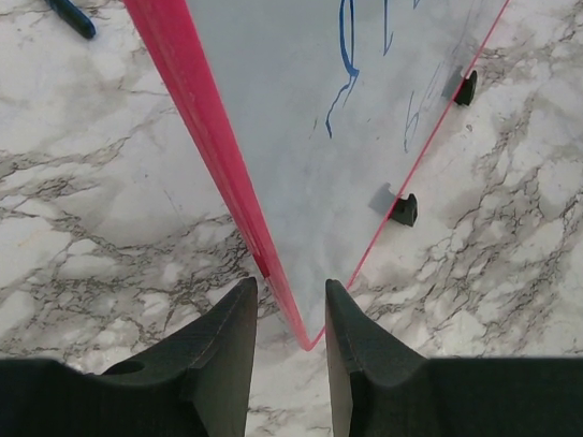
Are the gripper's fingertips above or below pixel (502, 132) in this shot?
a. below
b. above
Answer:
a
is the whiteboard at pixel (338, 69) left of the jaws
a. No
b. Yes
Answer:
a
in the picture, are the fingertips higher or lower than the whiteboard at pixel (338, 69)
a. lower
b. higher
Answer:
a
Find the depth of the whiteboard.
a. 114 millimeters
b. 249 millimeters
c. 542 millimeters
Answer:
a
